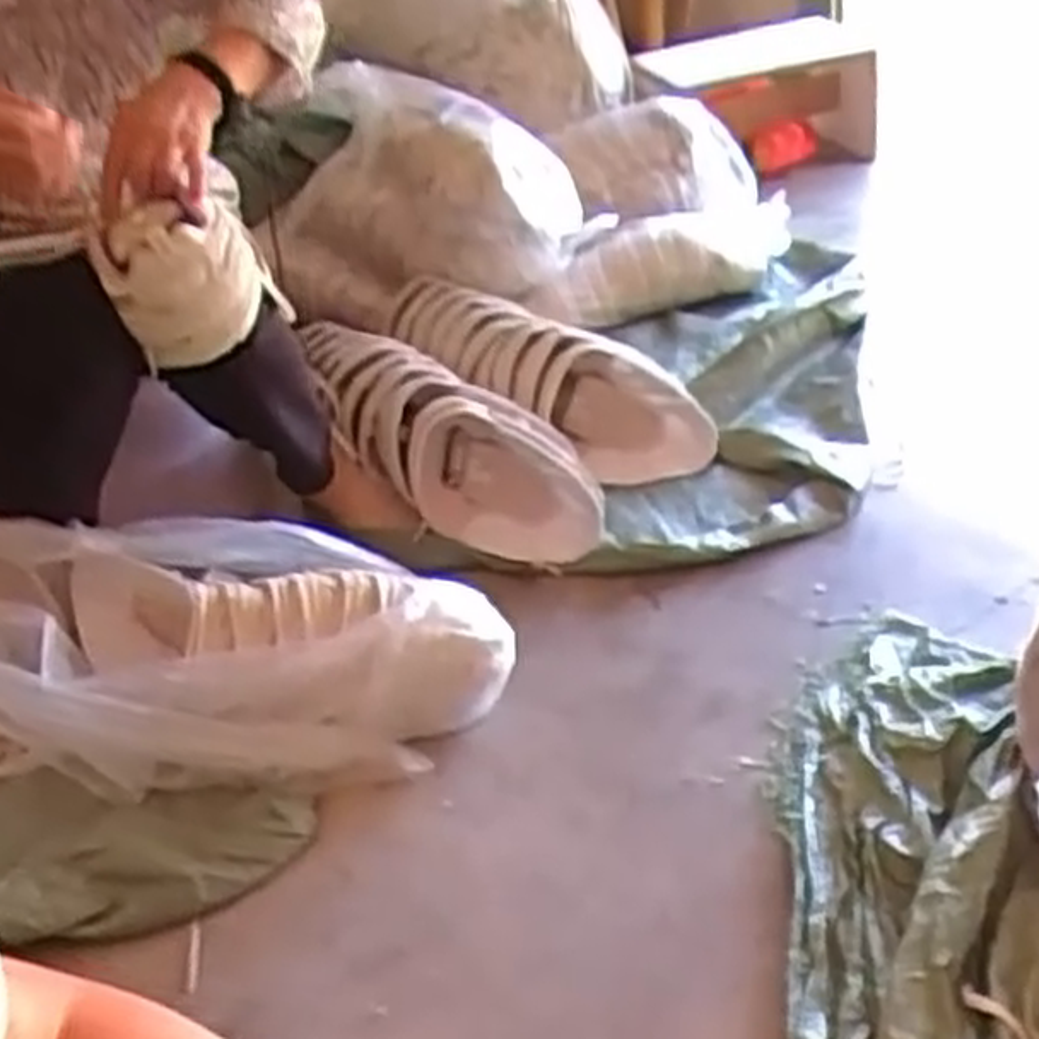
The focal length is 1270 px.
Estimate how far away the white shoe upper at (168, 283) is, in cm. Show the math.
Opposite edges: (142, 204), (224, 356)
True span ≈ 15.0 cm
Span in the image = √((224 - 142)² + (356 - 204)²) = 173 px
Depth = focal length × true span / span in the image = 1270 × 15.0 / 173 = 110.1 cm
